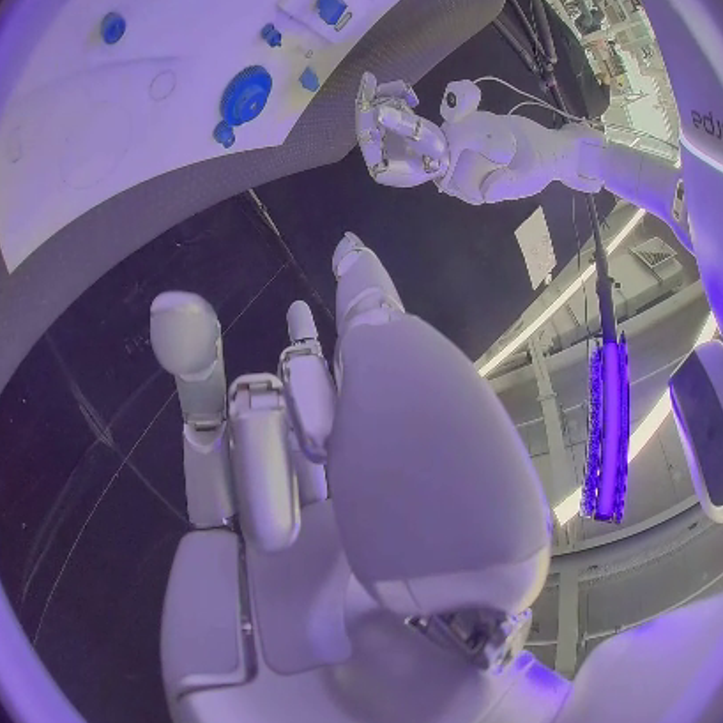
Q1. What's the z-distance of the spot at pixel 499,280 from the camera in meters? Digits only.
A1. 1.058

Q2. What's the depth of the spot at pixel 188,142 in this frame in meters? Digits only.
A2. 0.166

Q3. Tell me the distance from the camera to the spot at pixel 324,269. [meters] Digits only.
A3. 1.015

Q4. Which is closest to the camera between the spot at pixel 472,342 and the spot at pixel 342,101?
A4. spot at pixel 342,101

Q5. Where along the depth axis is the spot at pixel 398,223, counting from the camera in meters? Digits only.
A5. 0.968

